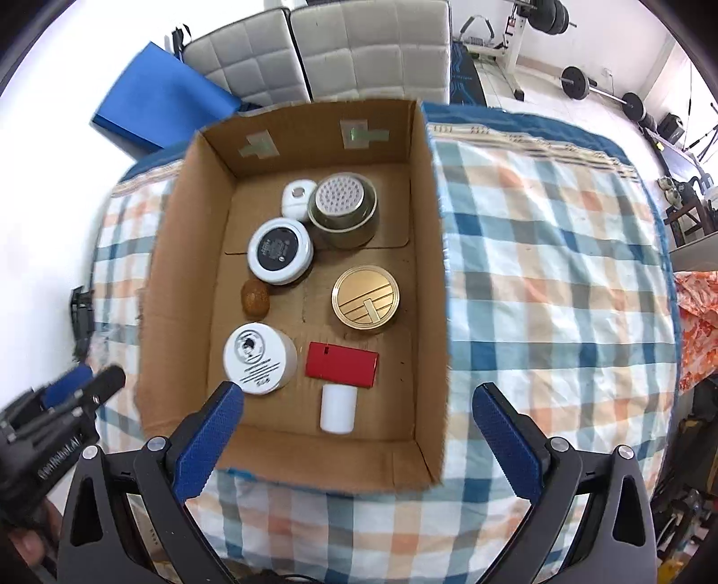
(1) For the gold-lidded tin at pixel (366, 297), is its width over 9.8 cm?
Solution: No
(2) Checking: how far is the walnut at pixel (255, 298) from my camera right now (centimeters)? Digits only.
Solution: 27.1
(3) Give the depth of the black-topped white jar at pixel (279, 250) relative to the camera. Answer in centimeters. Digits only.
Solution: 28.0
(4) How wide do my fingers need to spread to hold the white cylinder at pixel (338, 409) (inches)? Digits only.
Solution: 1.3
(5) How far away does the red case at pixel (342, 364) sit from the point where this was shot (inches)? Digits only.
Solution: 10.3
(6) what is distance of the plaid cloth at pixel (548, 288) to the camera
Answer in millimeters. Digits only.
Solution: 260
